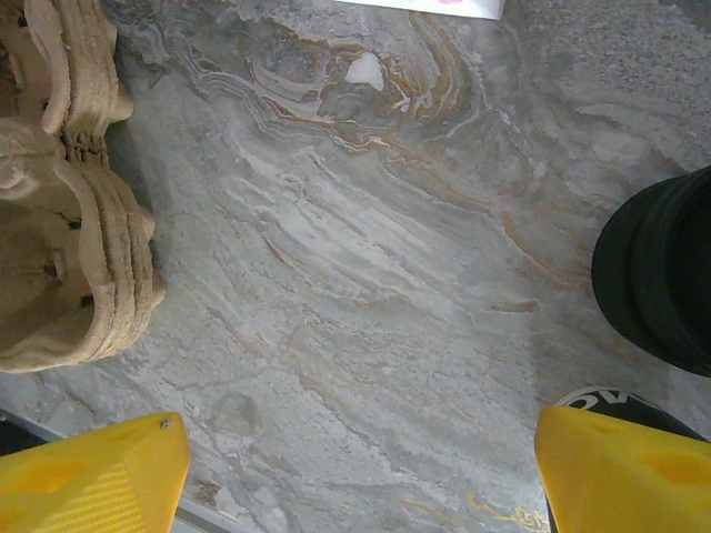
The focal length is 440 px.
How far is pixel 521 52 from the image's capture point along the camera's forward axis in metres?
0.214

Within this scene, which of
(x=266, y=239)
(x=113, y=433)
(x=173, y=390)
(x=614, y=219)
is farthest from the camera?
(x=173, y=390)

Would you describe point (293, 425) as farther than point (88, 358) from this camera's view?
Yes

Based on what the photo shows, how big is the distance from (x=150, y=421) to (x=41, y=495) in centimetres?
2.4

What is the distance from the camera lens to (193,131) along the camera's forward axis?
26.0cm

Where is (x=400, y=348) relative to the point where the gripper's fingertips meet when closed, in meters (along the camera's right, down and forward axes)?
(0.024, 0.011, 0.153)

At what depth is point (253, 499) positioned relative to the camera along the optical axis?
28.0cm

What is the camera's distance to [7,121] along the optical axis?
225 millimetres

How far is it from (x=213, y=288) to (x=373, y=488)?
6.13 inches

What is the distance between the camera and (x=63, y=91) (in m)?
0.204

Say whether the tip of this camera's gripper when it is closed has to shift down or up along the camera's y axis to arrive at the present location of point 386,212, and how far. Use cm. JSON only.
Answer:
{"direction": "up", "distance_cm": 6.5}

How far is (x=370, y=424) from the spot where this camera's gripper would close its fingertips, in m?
0.172

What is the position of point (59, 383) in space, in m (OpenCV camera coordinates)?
(-0.212, 0.083, 0.307)

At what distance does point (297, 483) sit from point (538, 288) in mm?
188

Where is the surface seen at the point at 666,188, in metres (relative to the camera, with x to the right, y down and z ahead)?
(0.133, -0.034, 0.185)

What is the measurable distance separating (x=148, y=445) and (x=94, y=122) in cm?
21.1

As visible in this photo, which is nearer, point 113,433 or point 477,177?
point 113,433

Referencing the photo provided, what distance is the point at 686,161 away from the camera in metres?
0.203

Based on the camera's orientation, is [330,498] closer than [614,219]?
No

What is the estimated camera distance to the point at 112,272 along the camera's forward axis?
0.209 metres

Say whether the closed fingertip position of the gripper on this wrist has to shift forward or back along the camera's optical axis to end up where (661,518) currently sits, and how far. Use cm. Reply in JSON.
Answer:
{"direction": "back", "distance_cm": 3.6}

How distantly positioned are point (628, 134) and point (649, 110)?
14mm

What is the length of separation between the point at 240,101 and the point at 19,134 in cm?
11.3

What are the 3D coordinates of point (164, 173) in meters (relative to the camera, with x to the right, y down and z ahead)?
(-0.119, -0.058, 0.268)

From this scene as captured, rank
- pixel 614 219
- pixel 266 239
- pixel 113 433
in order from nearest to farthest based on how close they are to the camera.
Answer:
pixel 113 433
pixel 614 219
pixel 266 239

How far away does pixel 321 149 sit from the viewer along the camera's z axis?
0.243 metres

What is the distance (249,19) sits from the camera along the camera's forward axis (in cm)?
24.4
